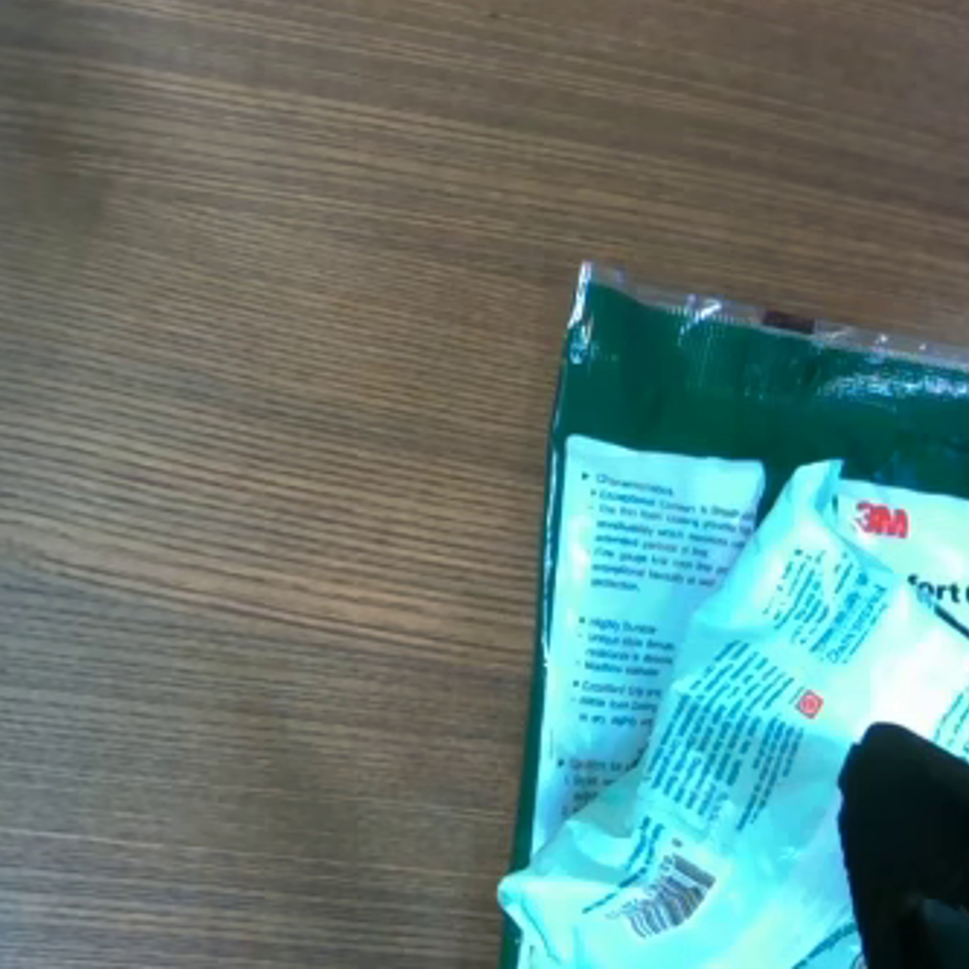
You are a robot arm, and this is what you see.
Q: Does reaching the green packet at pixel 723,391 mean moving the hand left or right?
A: right
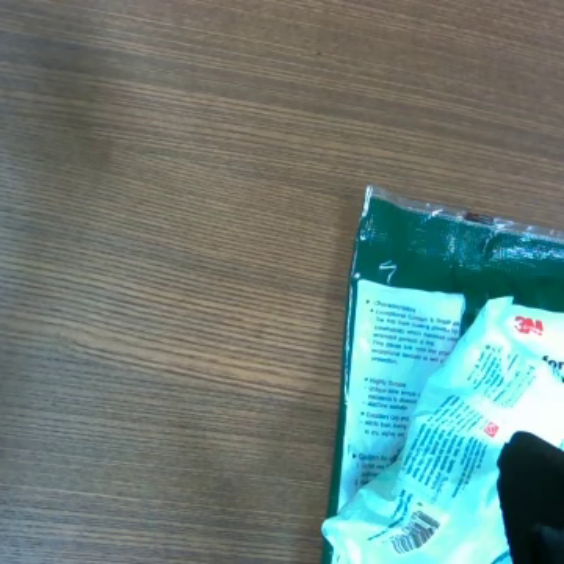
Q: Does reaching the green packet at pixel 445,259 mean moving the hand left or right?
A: right
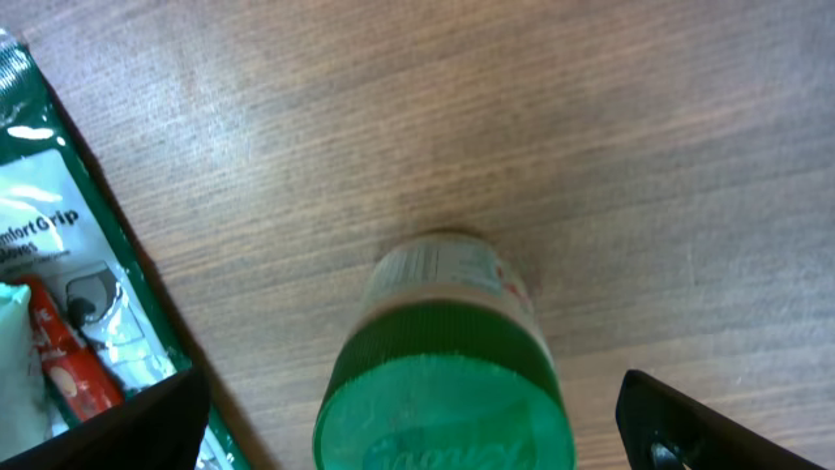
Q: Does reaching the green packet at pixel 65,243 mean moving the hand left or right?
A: left
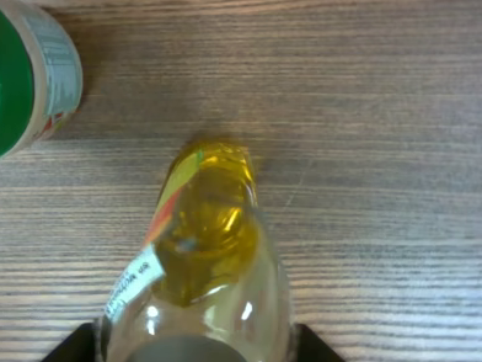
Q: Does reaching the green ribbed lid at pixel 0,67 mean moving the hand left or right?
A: left
